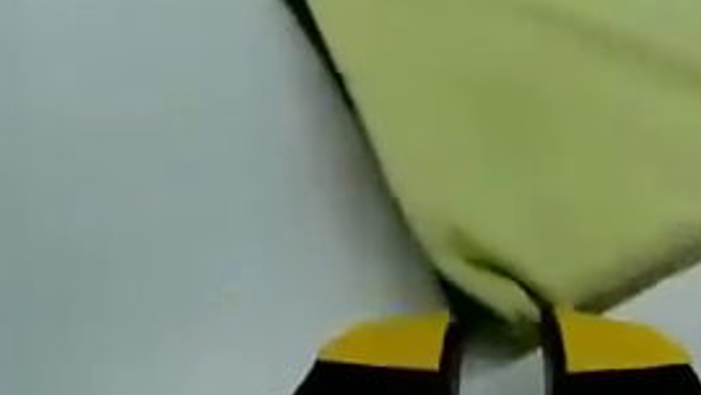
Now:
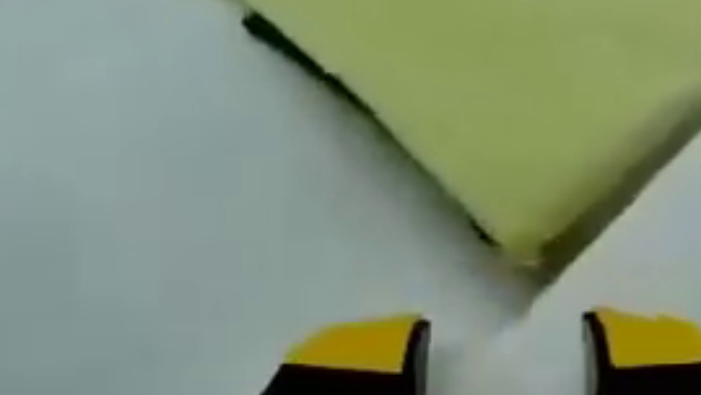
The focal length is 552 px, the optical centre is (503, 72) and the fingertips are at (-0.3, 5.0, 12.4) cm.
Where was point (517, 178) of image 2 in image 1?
[499, 248]
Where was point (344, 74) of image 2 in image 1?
[350, 74]
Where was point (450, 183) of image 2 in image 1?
[420, 228]
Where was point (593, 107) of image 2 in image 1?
[593, 207]
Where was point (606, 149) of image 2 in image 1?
[591, 256]
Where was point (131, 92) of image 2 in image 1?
[138, 7]
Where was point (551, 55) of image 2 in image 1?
[571, 138]
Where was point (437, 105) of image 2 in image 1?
[439, 145]
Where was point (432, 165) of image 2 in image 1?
[406, 202]
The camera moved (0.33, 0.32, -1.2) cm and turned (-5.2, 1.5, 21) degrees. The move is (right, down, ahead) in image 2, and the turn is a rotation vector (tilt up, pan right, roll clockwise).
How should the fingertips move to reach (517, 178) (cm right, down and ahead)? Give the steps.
In image 1: (499, 248)
Lens distortion: too large to triangulate
Depth by eye: about 15.8 cm
Right of the camera = (x - centre x) * depth / focal length = (517 - 503) * 15.8 / 552 = 0.4 cm
Down from the camera = (y - centre y) * depth / focal length = (178 - 72) * 15.8 / 552 = 3.0 cm
Offset = (right, down, depth) - fingertips = (0.4, 3.0, 15.8) - (-0.3, 5.0, 12.4) = (0.7, -2.0, 3.4) cm
Between the fingers? no
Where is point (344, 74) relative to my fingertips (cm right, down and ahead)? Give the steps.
In image 1: (350, 74)
Lens distortion: small
With the camera's turn undone = (350, 74) rotated by (5.2, -1.5, -21) degrees = (337, 83)
Shift in y = 83 - 74 = 9 px, too small to triangulate
Depth by eye: about 18.5 cm
Right of the camera: about -5.5 cm
Down from the camera: about 0.1 cm
Offset = (right, down, depth) - fingertips = (-5.5, 0.1, 18.5) - (-0.3, 5.0, 12.4) = (-5.2, -4.9, 6.1) cm
Between the fingers? no
